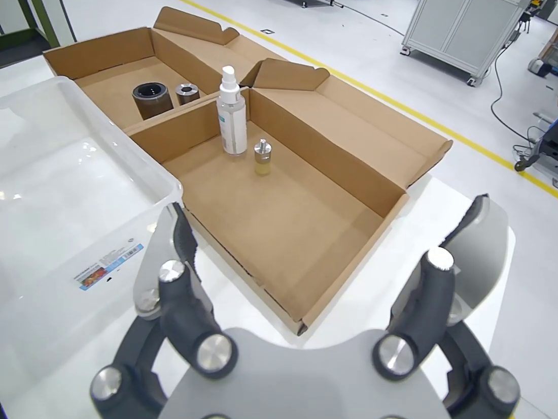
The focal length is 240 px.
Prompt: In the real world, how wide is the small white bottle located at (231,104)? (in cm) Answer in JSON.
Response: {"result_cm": 4.0}

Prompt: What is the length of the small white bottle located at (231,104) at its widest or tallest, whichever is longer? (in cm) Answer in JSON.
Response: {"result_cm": 14.1}

